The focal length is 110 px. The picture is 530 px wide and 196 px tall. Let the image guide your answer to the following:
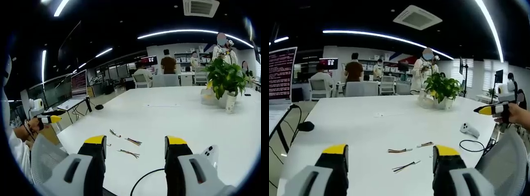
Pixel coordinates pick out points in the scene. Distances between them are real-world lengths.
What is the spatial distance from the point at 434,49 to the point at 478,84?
2.956 meters

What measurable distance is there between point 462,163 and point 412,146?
1.133 ft

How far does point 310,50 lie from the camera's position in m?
3.294

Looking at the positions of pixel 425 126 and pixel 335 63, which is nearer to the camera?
pixel 425 126

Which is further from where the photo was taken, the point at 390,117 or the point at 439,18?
the point at 439,18

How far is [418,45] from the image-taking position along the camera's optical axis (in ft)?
14.566

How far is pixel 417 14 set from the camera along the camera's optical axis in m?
1.870

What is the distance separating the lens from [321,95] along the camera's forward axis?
182.0cm

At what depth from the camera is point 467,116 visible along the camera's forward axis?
28.81 inches

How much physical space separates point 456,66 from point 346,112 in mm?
6020

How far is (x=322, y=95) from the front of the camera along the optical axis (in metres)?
1.825

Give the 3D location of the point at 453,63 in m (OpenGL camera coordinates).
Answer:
(3.160, 1.966, -5.218)

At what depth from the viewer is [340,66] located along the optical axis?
4497mm

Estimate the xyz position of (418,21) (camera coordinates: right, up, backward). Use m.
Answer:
(0.549, 2.060, -2.212)

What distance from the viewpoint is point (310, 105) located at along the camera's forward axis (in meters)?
1.520

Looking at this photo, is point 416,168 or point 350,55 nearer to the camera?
point 416,168

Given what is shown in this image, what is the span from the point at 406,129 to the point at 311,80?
7.268 feet

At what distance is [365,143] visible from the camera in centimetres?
36.7

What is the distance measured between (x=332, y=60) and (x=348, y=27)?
1.420m

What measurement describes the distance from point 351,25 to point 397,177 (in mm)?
3968

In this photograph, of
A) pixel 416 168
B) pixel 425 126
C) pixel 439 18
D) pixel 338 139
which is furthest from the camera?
pixel 439 18

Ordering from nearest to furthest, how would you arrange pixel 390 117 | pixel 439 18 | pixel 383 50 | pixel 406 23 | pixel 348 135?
pixel 348 135, pixel 390 117, pixel 439 18, pixel 406 23, pixel 383 50

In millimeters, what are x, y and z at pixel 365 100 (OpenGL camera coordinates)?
(-345, -23, -1025)
